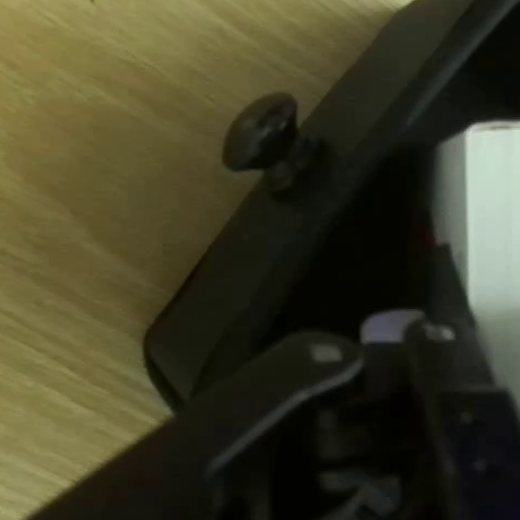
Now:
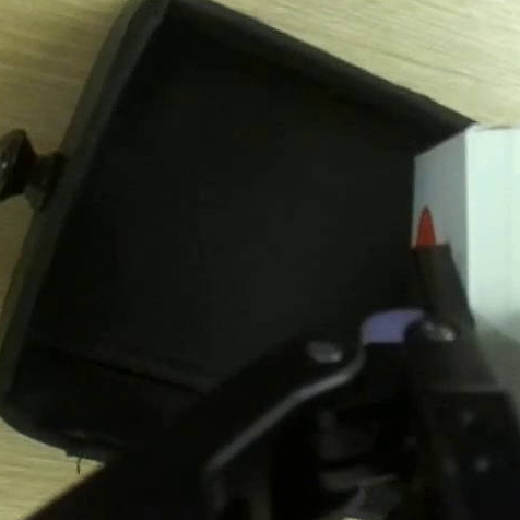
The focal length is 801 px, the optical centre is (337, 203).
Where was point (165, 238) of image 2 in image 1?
[361, 288]
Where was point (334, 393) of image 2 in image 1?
on the gripper
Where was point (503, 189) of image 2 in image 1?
moved
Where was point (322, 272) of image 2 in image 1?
hidden
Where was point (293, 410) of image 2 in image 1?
on the gripper
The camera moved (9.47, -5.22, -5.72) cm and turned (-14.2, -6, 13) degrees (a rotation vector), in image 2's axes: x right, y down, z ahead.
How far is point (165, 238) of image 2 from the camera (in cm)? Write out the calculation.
In image 1: (361, 288)
Lens distortion: small
Without the rotation = (361, 288) rotated by (14.2, 6, -13) degrees = (442, 72)
Parallax in x = 442 − 165 = 277 px
Pixels from centre = 442 − 337 = 105 px
Depth = (focal length × move right − pixels from centre × move ahead) / parallax = (801 × 9.47 − 105 × (-5.72)) / 277 = (7585.47 − (-600.6)) / 277 = 8186.07 / 277 = 29.6 cm
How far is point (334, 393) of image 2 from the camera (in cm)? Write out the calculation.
In image 1: it moves with the camera, so can't triangulate
Depth ≈ 11.4 cm
